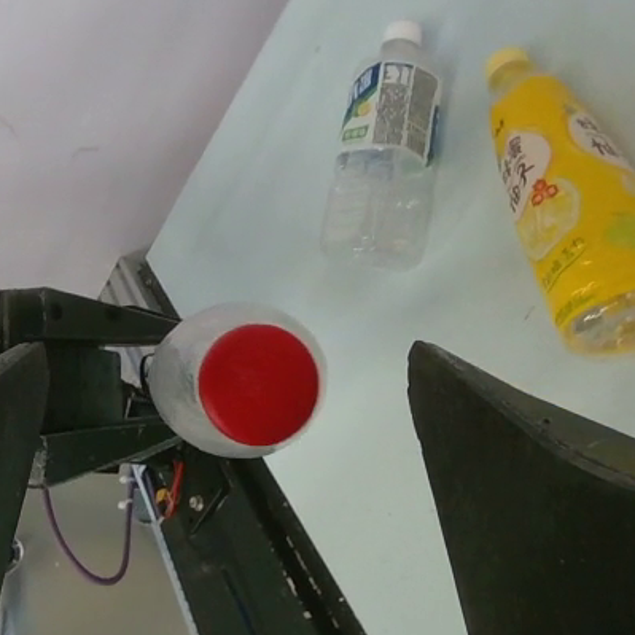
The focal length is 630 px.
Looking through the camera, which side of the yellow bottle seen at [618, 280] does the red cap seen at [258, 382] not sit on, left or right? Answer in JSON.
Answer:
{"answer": "right"}
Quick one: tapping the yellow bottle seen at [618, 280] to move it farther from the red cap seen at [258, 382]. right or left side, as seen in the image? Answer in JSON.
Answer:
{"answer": "left"}
